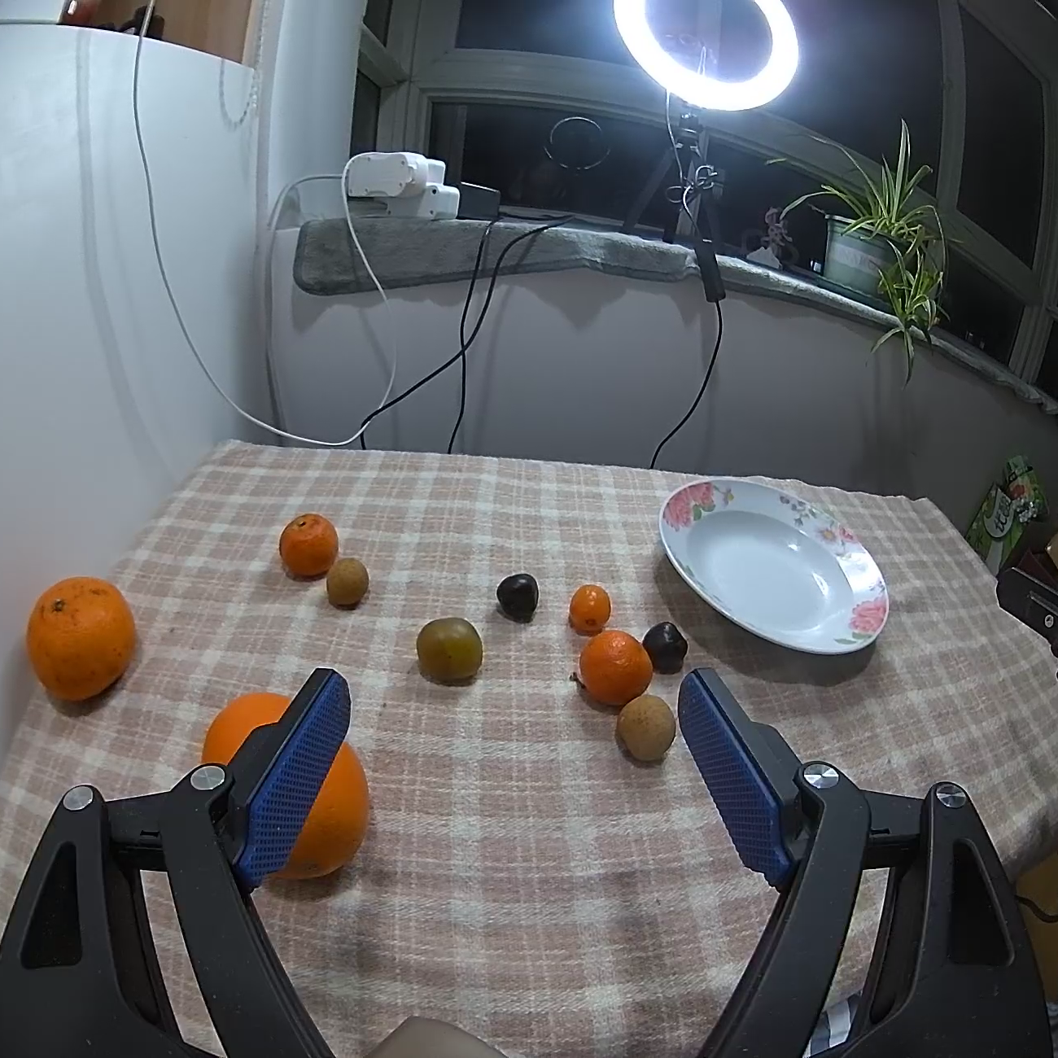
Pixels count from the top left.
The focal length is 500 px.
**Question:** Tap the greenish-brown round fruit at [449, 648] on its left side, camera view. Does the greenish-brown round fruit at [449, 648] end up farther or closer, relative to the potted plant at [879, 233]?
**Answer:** closer

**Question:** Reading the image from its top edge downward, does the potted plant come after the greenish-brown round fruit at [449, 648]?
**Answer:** no

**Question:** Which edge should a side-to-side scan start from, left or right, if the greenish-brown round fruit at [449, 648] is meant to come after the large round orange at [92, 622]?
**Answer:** left

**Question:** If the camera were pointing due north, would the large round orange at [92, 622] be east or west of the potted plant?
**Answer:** west

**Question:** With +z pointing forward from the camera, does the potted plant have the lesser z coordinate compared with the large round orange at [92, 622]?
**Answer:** no

